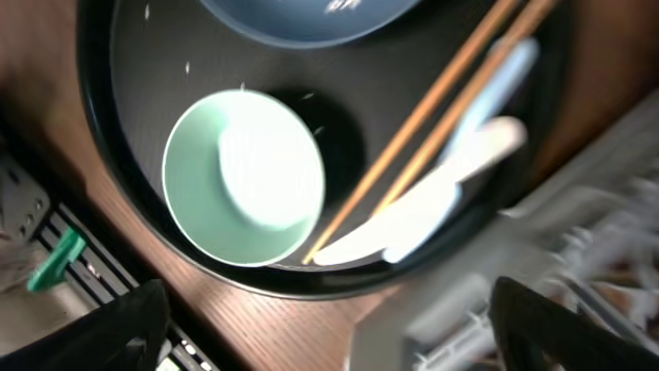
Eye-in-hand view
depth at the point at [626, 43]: 20.1 cm
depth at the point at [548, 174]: 21.9 cm
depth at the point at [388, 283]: 24.2 cm
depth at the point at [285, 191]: 26.6 cm
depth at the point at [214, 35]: 26.1 cm
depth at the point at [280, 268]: 27.7 cm
